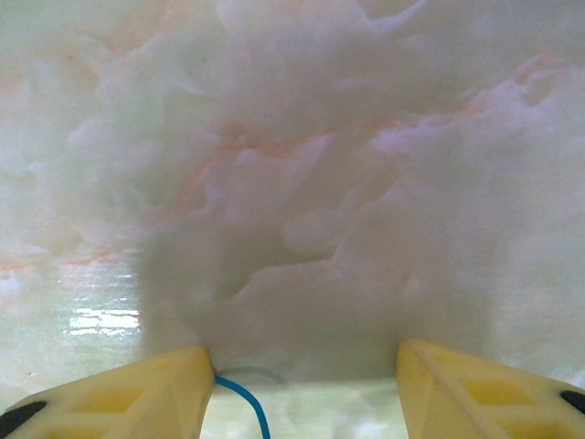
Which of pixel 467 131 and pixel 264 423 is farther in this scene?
pixel 264 423

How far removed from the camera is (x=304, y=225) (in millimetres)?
84

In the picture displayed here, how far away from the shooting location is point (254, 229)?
0.08 metres

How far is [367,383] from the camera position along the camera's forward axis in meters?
0.10

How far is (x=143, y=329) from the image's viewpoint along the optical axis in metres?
0.09

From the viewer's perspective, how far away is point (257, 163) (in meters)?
0.08

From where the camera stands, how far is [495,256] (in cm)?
8.7

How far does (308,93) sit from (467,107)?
1.38 inches

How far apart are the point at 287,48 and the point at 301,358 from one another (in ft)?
0.25

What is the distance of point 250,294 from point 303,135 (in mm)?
40

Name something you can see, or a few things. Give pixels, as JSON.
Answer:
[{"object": "blue strand", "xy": [252, 400]}]

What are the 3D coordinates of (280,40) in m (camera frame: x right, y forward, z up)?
(-0.003, 0.073, 0.037)

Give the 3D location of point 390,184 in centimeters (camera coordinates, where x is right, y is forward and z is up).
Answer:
(2.2, 8.2, 0.8)

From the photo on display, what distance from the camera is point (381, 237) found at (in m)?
0.09

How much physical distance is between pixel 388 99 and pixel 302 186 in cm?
2.6

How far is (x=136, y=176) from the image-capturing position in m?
0.08

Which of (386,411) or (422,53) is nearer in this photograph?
(422,53)
